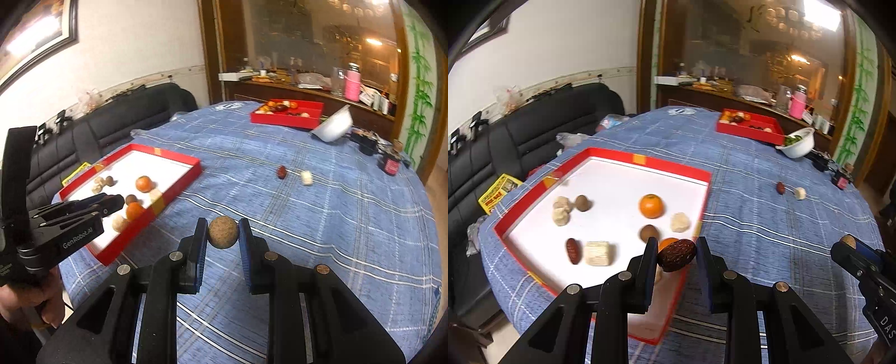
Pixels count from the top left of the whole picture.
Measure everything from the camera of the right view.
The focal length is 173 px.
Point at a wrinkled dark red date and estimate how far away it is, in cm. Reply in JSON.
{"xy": [676, 255], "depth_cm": 11.0}
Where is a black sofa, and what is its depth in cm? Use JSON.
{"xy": [531, 134], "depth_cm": 74.6}
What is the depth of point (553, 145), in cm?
85.8
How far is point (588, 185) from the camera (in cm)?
27.5
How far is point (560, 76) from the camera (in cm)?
84.8
